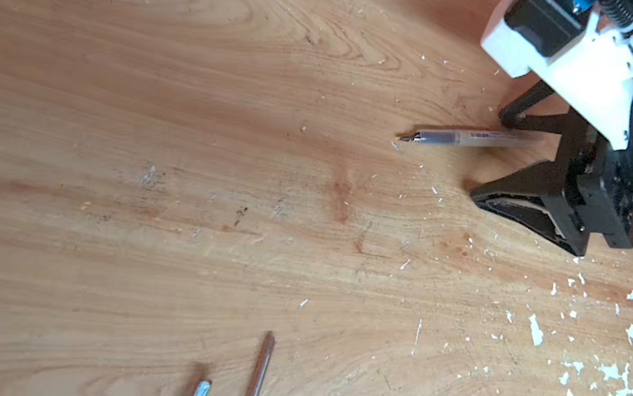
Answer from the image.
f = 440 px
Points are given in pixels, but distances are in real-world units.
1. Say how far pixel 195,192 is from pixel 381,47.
15.3 centimetres
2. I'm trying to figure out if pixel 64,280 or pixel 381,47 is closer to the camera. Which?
pixel 64,280
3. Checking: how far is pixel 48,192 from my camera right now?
26.2 centimetres
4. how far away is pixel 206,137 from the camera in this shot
27.9 centimetres
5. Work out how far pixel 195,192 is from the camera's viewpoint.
27.3 centimetres
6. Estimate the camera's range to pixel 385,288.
27.9 centimetres
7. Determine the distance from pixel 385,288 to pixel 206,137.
13.6 centimetres
